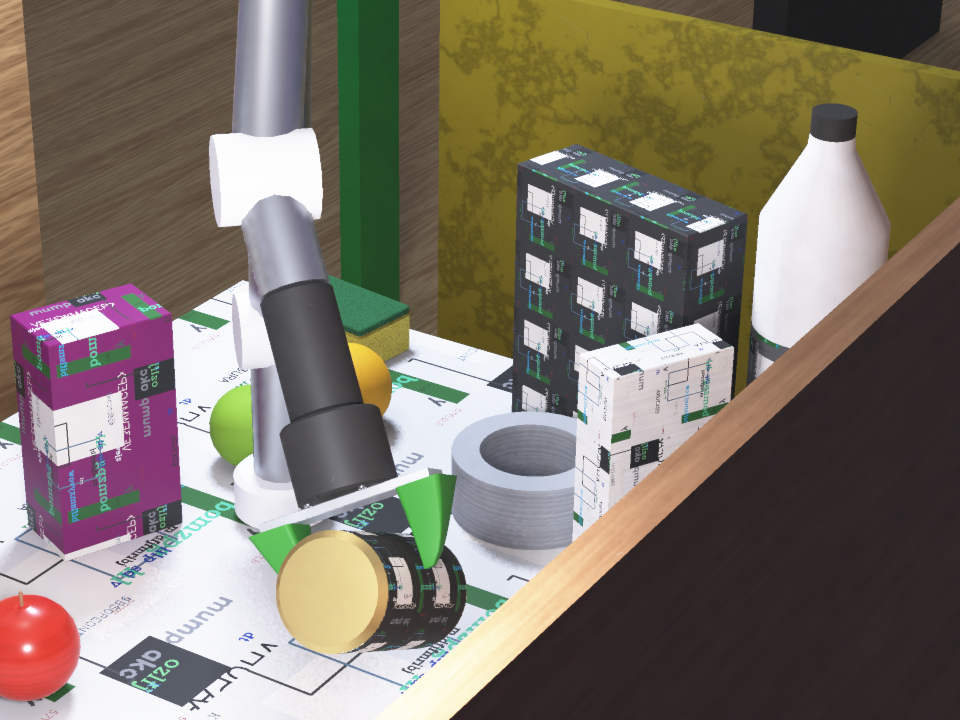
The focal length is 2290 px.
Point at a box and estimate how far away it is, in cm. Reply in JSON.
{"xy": [98, 419], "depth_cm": 155.0}
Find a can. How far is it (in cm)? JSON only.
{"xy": [367, 593], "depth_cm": 120.9}
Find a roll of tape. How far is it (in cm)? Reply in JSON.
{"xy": [516, 498], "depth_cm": 158.6}
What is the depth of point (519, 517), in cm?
159.2
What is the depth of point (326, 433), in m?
1.26
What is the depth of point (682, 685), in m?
0.90
